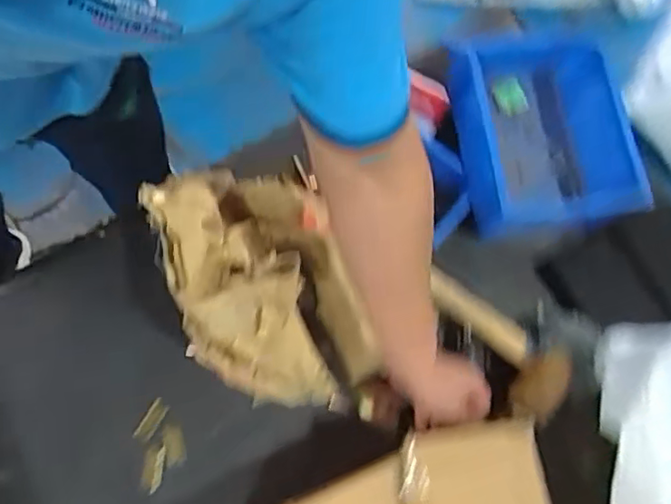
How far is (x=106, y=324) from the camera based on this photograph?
0.795 meters

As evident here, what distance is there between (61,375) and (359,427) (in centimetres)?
40.4

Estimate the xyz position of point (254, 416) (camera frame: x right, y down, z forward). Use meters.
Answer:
(-0.104, 0.211, 0.741)

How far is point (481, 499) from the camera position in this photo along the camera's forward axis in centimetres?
55.7

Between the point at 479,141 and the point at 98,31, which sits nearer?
the point at 98,31

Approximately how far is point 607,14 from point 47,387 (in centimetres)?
116.0

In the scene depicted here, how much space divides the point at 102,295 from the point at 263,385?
277 mm

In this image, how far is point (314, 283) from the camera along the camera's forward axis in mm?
708

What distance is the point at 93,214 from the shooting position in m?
1.271

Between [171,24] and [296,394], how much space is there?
19.37 inches

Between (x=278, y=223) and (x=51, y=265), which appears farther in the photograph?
(x=51, y=265)

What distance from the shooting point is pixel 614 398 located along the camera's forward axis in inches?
21.31

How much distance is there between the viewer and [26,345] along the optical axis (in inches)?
30.39

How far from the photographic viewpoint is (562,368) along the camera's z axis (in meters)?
0.686

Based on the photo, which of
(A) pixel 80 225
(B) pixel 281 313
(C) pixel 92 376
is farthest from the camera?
(A) pixel 80 225

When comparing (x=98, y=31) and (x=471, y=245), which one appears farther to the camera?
(x=471, y=245)

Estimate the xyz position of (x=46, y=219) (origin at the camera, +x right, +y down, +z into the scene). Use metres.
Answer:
(-0.618, -0.069, 1.238)

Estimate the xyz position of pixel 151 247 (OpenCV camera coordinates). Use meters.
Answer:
(-0.258, -0.007, 0.812)

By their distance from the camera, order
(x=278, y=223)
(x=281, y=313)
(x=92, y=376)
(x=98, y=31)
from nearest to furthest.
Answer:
(x=98, y=31) < (x=281, y=313) < (x=278, y=223) < (x=92, y=376)

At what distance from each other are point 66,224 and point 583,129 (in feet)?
3.392

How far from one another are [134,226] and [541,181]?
57.0 centimetres

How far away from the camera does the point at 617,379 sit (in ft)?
1.809

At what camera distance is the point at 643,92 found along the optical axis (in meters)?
1.160
